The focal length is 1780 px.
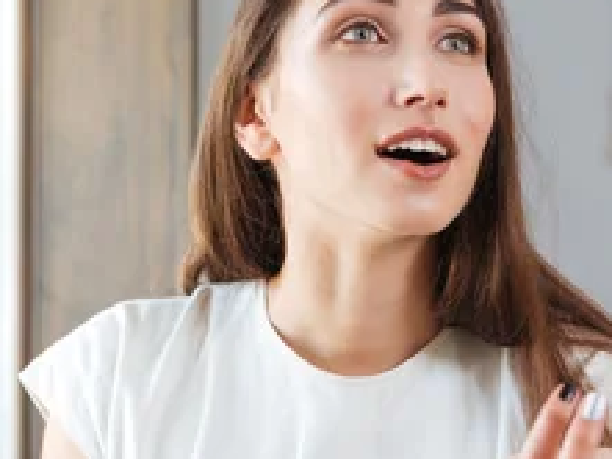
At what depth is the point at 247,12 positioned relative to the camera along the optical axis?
1.33 metres

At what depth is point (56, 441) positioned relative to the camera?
1.34 metres

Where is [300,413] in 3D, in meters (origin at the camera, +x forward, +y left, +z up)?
(1.29, 0.00, -0.13)

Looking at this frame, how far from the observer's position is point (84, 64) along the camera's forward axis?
2652mm

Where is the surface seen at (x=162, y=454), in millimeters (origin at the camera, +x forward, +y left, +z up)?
(1291, 105, -165)

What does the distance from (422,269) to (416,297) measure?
0.08ft

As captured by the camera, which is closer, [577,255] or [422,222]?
[422,222]

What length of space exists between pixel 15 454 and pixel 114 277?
1.09ft

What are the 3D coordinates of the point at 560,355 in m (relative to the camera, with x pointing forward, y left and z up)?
(1.28, -0.18, -0.09)

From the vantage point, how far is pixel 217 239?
141 centimetres

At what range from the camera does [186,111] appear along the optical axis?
2.66 meters

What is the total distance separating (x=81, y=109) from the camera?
104 inches

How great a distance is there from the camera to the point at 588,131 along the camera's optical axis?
3.79 metres

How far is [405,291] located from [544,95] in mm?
2527

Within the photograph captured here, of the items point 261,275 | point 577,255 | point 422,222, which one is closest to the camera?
point 422,222

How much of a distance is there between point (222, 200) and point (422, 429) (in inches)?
10.1

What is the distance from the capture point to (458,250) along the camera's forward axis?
4.28 ft

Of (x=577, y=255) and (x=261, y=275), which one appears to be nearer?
(x=261, y=275)

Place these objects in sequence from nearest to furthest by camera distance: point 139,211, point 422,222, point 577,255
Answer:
1. point 422,222
2. point 139,211
3. point 577,255

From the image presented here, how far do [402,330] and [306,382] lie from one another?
3.4 inches

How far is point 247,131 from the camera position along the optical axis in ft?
4.42

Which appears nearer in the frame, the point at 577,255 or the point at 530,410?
the point at 530,410

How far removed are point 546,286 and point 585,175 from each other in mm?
2505
